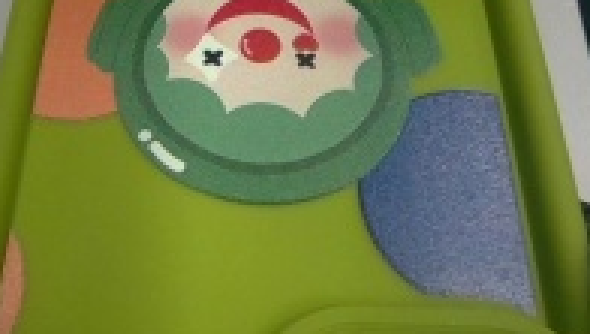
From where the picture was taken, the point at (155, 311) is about 0.068 m away.
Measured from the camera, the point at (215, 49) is 0.083 m away.
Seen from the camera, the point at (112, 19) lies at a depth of 0.085 m.
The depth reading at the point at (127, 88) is 0.080 m.
